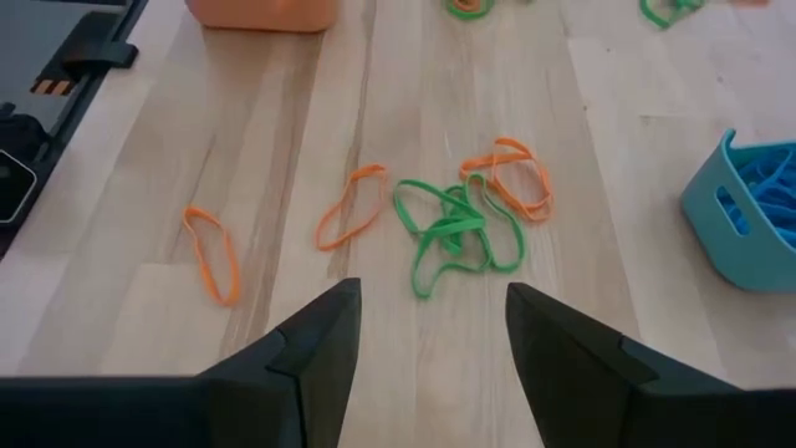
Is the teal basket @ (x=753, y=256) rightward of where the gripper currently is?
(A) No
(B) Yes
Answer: (B)
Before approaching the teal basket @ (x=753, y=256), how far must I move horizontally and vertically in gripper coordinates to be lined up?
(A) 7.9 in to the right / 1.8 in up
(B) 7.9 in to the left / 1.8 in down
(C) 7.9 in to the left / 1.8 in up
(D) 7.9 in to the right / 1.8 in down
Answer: (D)
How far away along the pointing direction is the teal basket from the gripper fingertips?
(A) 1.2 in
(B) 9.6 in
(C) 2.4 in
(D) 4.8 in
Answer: (D)
